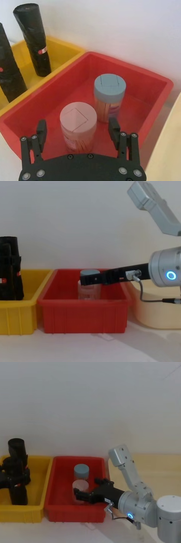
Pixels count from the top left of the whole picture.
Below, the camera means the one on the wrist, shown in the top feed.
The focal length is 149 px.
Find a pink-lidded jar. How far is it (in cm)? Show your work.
Position in the image: (78, 122)
Opposite edges: (61, 127), (96, 127)
Size in the image = 96 − 61 = 35 px
Real size ≈ 4.5 cm
Distance = focal length × real size ÷ size in the image = 149 × 4.5 ÷ 35 = 19.2 cm
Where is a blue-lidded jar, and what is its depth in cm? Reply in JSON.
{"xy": [110, 94], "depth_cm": 21.8}
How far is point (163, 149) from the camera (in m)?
0.234
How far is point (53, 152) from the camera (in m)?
0.246
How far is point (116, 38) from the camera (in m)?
0.293
